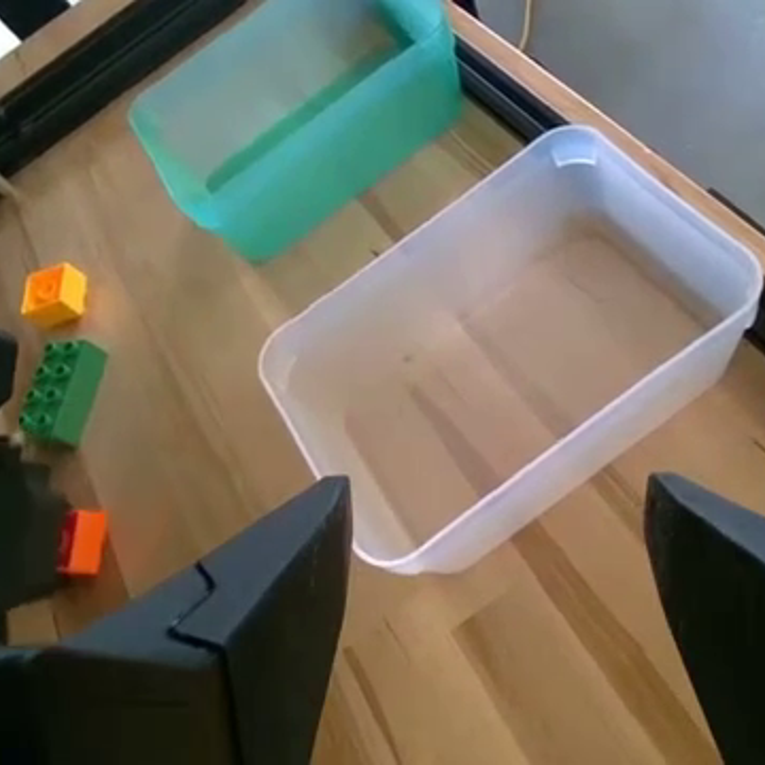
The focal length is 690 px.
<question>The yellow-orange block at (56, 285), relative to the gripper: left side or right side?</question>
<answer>Left.</answer>
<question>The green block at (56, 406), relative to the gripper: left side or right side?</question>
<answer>Left.</answer>
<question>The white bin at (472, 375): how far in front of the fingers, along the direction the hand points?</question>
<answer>23.1 centimeters.</answer>
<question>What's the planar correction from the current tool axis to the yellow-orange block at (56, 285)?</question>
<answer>Left 26.2 centimeters / down 4.2 centimeters.</answer>
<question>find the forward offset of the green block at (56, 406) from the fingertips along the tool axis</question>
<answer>27.8 centimeters.</answer>
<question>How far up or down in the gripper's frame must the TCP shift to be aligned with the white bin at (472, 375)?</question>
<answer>Down 6.2 centimeters.</answer>
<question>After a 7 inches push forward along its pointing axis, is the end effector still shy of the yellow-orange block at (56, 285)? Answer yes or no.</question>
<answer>Yes.</answer>
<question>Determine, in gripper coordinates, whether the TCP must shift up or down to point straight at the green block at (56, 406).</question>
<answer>Down.</answer>
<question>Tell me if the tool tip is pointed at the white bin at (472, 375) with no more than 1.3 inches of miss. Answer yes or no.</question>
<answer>No.</answer>
